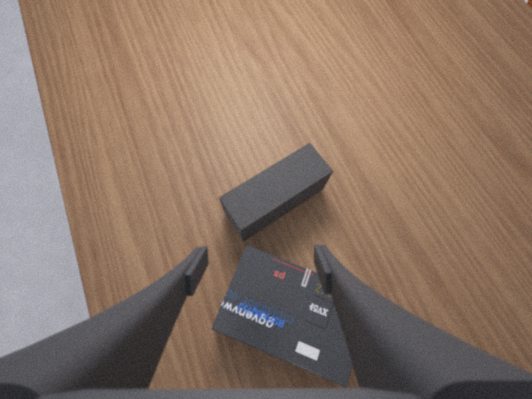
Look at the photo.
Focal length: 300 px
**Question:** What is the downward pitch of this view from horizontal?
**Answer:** 70 degrees

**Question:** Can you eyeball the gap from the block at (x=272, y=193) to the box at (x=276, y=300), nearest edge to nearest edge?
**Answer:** 0.6 inches

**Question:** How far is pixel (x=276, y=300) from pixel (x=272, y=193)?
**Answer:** 5.0 inches

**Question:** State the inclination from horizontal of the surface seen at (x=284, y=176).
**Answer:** 0 degrees

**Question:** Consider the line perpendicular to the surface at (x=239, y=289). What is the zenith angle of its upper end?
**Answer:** 0 degrees

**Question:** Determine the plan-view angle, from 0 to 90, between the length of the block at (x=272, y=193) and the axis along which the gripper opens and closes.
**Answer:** 34 degrees

